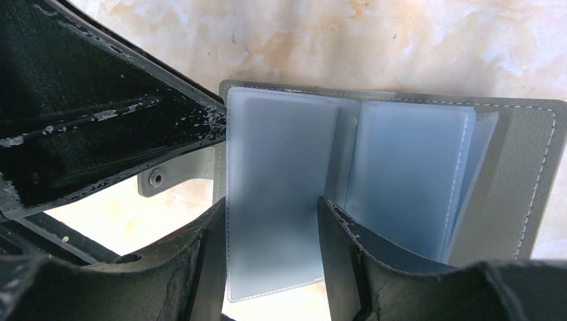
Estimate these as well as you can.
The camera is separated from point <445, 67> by 13.2 centimetres.
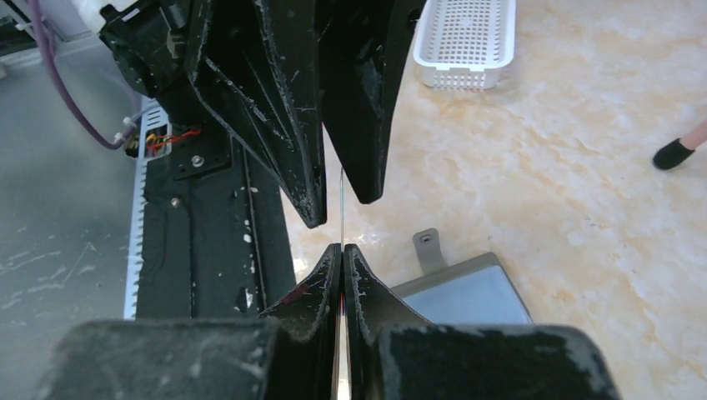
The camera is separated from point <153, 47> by 33.5 centimetres.
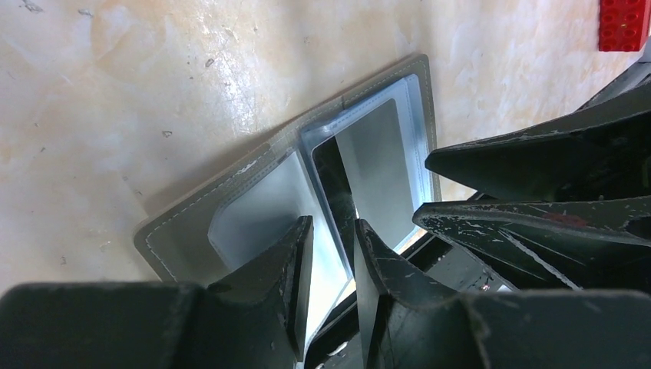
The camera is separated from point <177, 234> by 12.7 centimetres.
